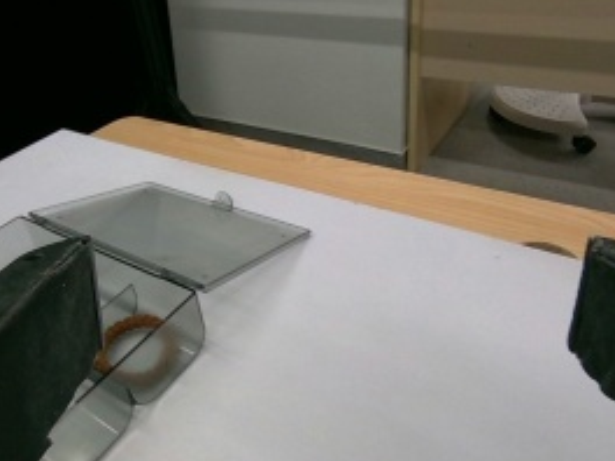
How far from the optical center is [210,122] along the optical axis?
177.7 cm

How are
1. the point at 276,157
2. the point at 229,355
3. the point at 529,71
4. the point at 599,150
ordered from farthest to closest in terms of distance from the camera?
1. the point at 599,150
2. the point at 529,71
3. the point at 276,157
4. the point at 229,355

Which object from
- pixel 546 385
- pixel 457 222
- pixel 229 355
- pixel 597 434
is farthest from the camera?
pixel 457 222

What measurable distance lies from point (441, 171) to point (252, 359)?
139.7 cm

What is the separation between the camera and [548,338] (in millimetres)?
299

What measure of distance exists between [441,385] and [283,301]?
0.114m

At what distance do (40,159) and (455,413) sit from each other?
1.620ft

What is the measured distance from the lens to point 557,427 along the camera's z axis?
255 mm

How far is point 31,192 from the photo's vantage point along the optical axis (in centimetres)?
49.0

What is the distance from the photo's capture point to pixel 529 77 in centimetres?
130.8

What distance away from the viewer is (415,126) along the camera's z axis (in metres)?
1.508

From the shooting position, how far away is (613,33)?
1170 millimetres

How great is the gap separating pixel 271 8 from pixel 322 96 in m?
0.297

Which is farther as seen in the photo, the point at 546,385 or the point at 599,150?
the point at 599,150

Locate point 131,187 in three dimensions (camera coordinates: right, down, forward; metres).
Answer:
(-0.167, -0.041, 0.474)

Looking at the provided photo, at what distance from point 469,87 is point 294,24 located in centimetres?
77.2

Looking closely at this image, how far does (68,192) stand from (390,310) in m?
0.339

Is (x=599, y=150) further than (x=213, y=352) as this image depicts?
Yes

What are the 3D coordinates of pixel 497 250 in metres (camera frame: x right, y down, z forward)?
(0.135, 0.014, 0.366)

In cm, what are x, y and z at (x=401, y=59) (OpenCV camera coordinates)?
(25.9, -47.3, 139.7)

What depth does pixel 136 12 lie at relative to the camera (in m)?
1.309

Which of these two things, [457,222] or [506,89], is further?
[506,89]

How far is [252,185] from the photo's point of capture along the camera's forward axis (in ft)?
1.526
